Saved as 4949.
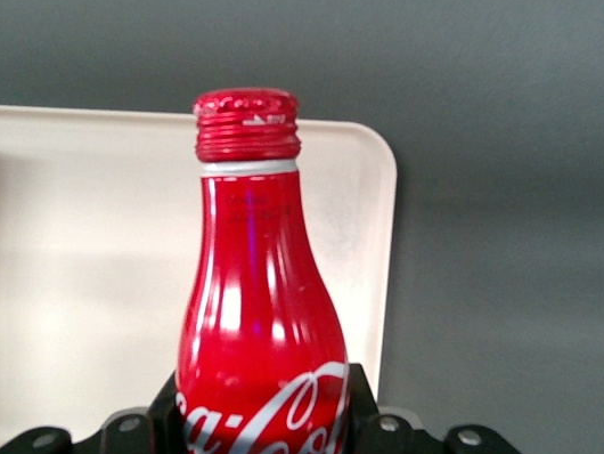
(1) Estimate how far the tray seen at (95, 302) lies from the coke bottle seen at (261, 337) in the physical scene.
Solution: 27.8 centimeters
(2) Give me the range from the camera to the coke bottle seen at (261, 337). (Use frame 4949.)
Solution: 10.4 centimeters
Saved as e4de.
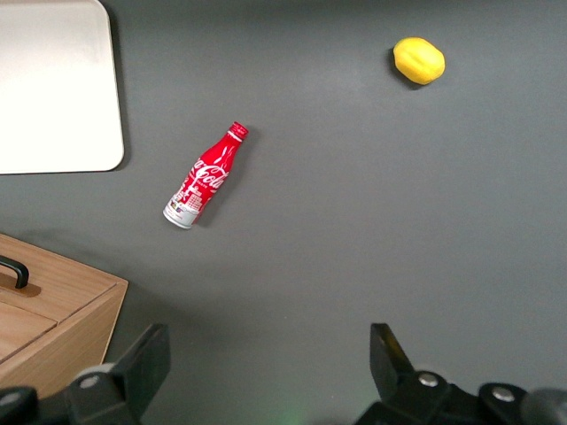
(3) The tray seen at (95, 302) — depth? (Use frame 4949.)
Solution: 33.5 centimeters
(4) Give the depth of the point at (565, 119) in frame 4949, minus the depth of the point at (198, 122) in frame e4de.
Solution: -25.8 centimeters
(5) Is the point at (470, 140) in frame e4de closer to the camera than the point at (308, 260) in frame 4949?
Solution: no
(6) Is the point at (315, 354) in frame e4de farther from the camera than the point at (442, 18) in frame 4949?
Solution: yes
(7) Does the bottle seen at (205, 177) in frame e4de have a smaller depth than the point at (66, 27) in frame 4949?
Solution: no
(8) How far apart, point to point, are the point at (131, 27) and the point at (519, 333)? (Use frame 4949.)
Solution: 36.2 centimeters
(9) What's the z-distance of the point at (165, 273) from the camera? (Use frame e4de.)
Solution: 60.5 centimeters
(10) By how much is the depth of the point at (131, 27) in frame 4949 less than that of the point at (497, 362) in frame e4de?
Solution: 30.8 centimeters
